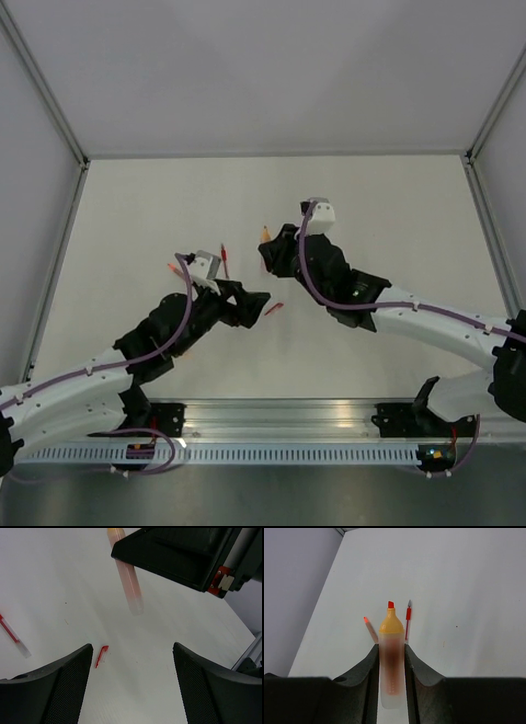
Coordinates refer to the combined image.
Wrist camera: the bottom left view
The side-to-side move that centers the gripper on the orange pen near (x=125, y=575) is 0.5 centimetres to the left.
In the gripper's forward direction, the gap from the tips to the orange pen near (x=125, y=575) measures 4.7 centimetres.
